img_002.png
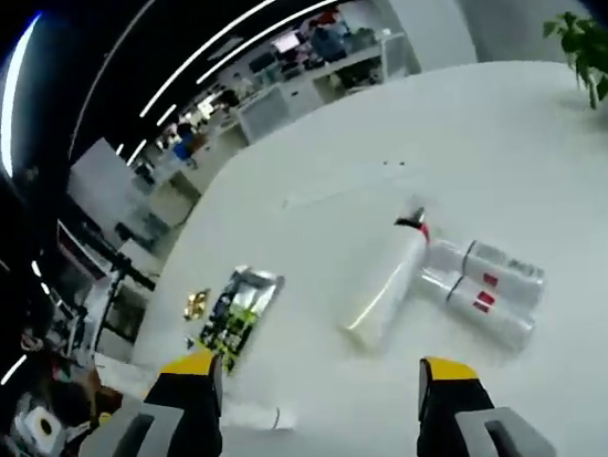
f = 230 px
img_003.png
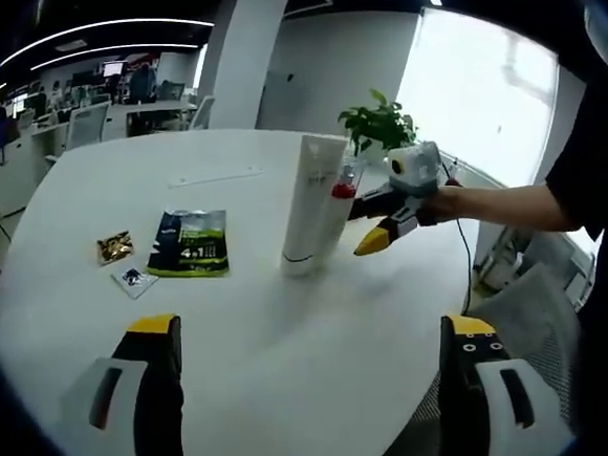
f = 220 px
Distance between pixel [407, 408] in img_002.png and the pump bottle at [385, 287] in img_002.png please approx 0.11 m
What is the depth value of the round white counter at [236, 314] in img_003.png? About 0.23 m.
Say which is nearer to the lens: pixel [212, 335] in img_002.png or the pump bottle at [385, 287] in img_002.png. That's the pump bottle at [385, 287] in img_002.png.
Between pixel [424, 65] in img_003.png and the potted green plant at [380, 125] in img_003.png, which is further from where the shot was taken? The farther one is pixel [424, 65] in img_003.png.
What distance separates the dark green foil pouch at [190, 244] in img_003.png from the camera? Around 0.30 m.
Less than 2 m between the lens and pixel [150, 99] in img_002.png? no
